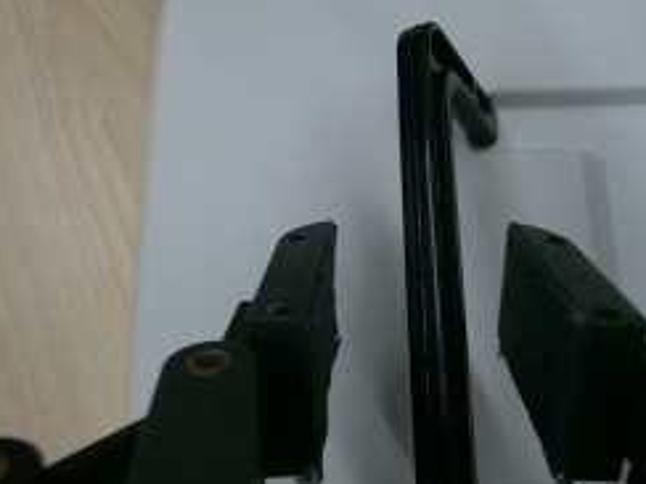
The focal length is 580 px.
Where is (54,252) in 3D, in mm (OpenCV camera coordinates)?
(-80, 3, 178)

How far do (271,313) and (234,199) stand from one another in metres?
0.09

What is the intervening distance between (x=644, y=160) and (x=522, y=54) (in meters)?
0.04

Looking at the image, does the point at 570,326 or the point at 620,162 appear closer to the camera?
the point at 570,326

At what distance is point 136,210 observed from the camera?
0.584 ft

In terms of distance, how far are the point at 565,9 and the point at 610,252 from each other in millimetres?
70

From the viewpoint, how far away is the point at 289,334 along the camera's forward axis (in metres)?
0.07

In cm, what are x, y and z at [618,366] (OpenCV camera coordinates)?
(3.7, 1.5, 6.9)

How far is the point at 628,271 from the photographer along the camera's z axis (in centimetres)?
15.0

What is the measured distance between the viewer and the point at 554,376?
3.08 inches

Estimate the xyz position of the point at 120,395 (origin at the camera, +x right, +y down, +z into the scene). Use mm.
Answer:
(-56, 43, 166)

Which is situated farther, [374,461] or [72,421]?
[72,421]

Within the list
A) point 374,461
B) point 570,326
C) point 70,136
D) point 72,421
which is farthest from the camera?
point 70,136

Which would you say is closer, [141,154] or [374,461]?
[374,461]

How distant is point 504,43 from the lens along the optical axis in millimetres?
158

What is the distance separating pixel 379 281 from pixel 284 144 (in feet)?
0.15

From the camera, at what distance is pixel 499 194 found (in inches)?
6.12

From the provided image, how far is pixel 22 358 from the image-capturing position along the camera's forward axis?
17.2cm

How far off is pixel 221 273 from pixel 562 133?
102mm

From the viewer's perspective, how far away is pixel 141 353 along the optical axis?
0.14m

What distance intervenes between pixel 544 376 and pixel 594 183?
3.65 inches

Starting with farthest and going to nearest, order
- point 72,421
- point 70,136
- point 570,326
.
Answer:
point 70,136
point 72,421
point 570,326

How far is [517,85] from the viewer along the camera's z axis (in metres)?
0.16
